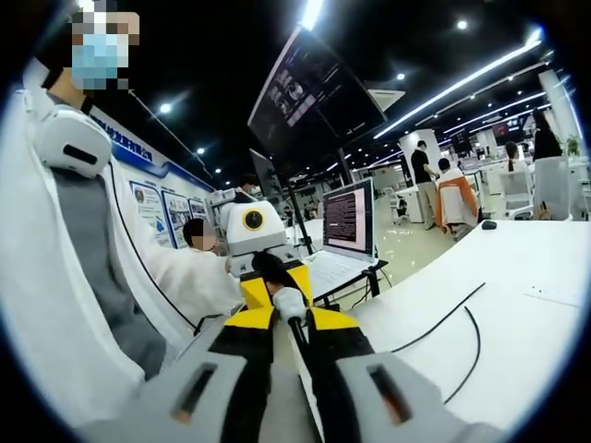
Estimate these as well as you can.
### Give the pixel coordinates of a tape measure. Answer in JSON.
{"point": null}

### At which pixel can you see a dark monitor, and how far away, in feet? Answer in JSON.
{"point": [314, 88], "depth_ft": 1.5}

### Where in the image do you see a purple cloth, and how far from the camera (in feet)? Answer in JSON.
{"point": null, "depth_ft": null}

